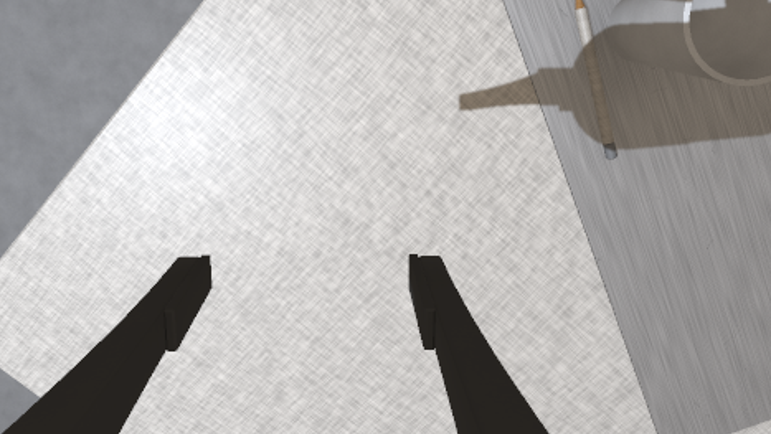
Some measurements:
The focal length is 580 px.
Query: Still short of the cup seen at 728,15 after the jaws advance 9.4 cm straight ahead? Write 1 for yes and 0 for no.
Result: 1
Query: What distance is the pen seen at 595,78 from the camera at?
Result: 38.1 cm
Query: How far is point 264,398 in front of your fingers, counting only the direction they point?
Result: 25.1 cm
